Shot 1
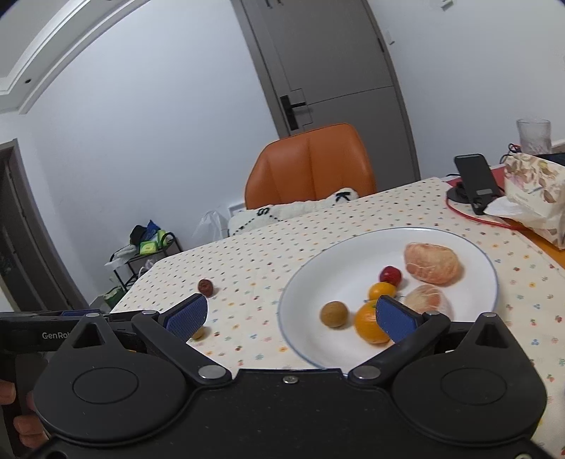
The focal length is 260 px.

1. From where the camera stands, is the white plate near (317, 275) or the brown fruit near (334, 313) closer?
The brown fruit
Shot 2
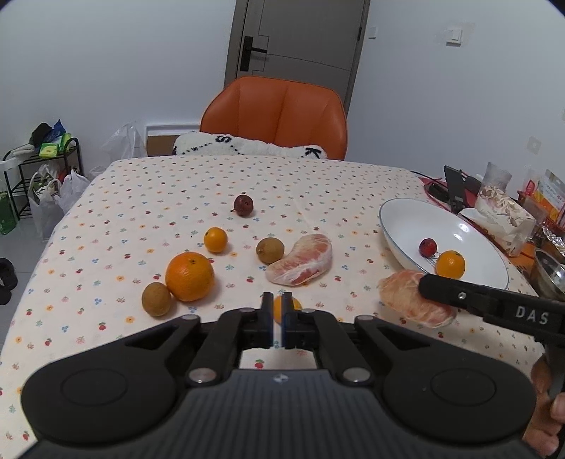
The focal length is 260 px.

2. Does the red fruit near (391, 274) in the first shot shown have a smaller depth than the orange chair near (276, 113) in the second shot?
Yep
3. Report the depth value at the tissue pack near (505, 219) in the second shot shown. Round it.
About 36 cm
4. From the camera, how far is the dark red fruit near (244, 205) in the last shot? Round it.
About 32 cm
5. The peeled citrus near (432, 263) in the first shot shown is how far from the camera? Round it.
About 23 cm
